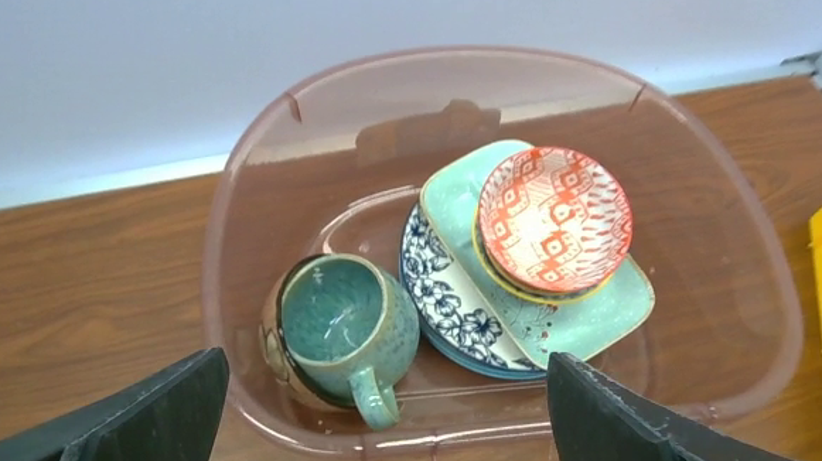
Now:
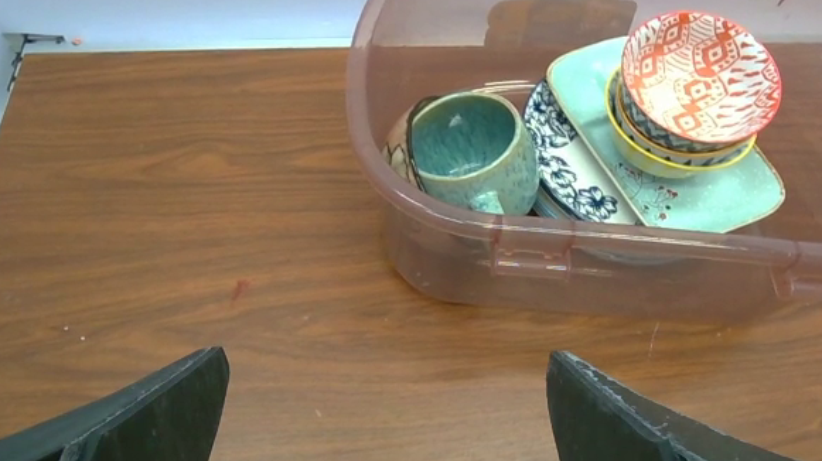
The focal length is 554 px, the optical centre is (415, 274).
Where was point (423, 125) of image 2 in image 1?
[294, 299]
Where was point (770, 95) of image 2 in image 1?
[623, 227]
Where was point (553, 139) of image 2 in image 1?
[435, 261]
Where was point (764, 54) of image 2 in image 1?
[614, 184]
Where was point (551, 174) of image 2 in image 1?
[434, 304]
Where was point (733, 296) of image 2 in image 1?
hidden
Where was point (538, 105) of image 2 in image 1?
[416, 229]
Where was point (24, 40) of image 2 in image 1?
out of view
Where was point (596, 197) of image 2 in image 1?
[481, 320]
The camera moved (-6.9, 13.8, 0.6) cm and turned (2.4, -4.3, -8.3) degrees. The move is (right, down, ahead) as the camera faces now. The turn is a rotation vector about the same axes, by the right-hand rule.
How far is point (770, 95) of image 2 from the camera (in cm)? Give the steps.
Same point in image 1: (623, 227)
Lens distortion: small
Without the rotation = (623, 227) rotated by (-2.4, 4.3, 8.3) degrees = (675, 284)
Shift in y = 284 - 95 = 189 px
Pixels from centre = 284 - 274 = 10 px
Depth = (focal length * move down - pixels from centre * move ahead) / shift = (554 * 13.8 - 10 * 0.6) / 189 = (7645.2 - 6) / 189 = 7639.2 / 189 = 40.4 cm
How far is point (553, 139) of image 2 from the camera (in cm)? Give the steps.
Same point in image 1: (435, 261)
Lens distortion: small
Without the rotation = (435, 261) rotated by (-2.4, 4.3, 8.3) degrees = (477, 290)
Shift in y = 290 - 139 = 151 px
Pixels from centre = 290 - 274 = 16 px
Depth = (focal length * move down - pixels from centre * move ahead) / shift = (554 * 13.8 - 16 * 0.6) / 151 = (7645.2 - 9.6) / 151 = 7635.6 / 151 = 50.6 cm
